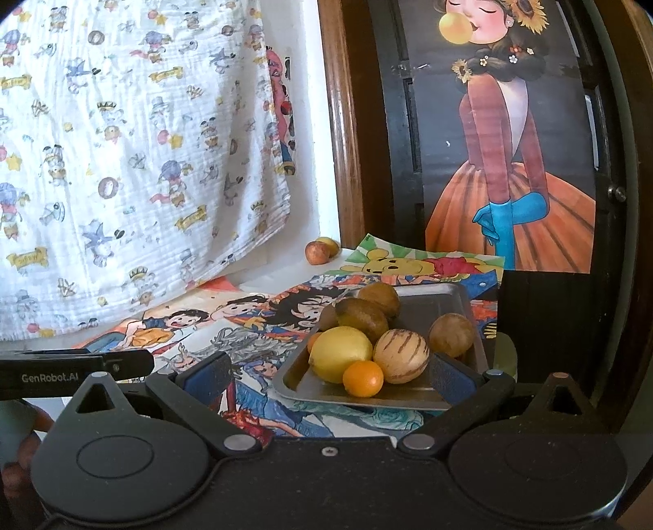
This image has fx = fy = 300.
Which sits in front relative to the camera, pixel (375, 353) or pixel (514, 121)? -> Pixel (375, 353)
Which sits in front relative to the camera, pixel (465, 192) or pixel (340, 390)? -> Pixel (340, 390)
Which sits in front relative to the camera, pixel (137, 325) or pixel (587, 219)? -> Pixel (137, 325)
what depth is pixel (182, 298) at
Report lengths in millimeters. -> ~523 millimeters
How far is it from pixel (340, 390) over to pixel (465, 192) in millimeters? -> ~802 millimeters
Give an estimate of the distance between pixel (137, 325) and pixel (182, 298). Report lengths in millimeters. -> ~109 millimeters
